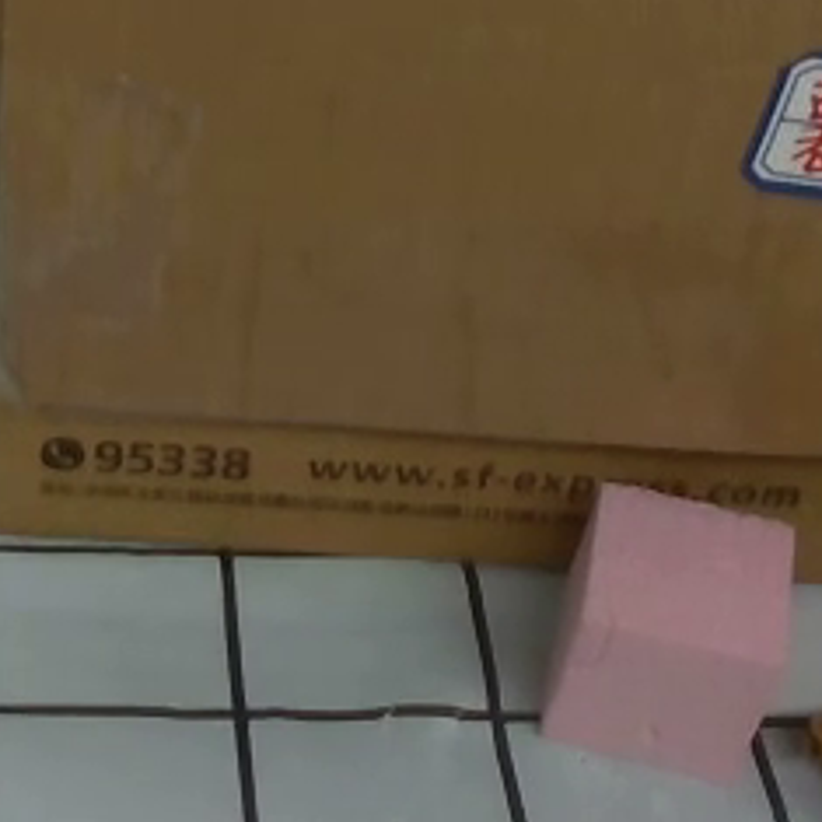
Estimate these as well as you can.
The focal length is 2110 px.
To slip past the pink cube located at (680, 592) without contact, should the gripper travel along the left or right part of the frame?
left
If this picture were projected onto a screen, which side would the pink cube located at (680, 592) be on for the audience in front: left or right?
right
